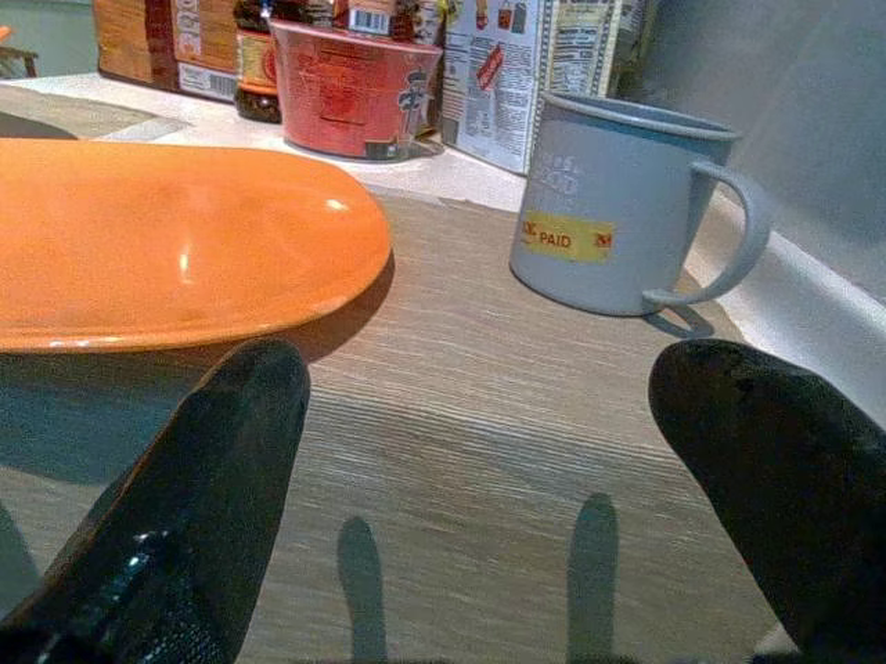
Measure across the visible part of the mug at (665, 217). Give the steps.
Physical span ≈ 9.8 cm
Edge pixels: (525, 189), (768, 238)
Span in pixels = √((768 − 525)² + (238 − 189)²) = 248 px
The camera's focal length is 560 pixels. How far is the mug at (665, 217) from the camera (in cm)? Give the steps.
Depth = focal length × physical span ÷ span in pixels = 560 × 9.8 ÷ 248 = 22.1 cm
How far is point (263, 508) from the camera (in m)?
0.078
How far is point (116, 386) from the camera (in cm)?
16.7
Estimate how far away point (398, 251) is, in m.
0.271
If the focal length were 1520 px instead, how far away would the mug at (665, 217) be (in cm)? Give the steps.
Depth = focal length × physical span ÷ span in pixels = 1520 × 9.8 ÷ 248 = 60.1 cm
